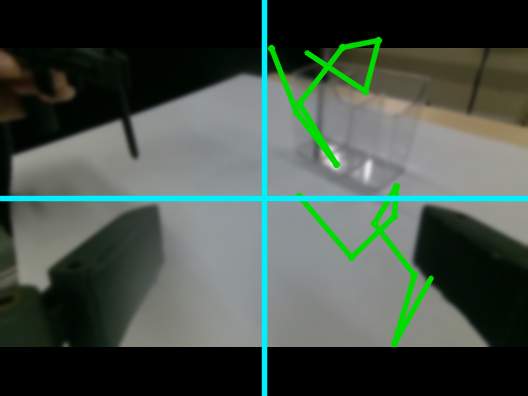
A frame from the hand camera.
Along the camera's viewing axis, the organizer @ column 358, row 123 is 26 centimetres out.
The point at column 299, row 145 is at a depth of 35 centimetres.
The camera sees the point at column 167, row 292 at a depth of 22 centimetres.
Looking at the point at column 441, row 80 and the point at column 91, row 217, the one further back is the point at column 441, row 80.
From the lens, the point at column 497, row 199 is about 26 centimetres away.
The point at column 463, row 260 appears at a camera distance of 7 centimetres.
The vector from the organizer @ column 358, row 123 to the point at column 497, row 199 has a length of 15 centimetres.
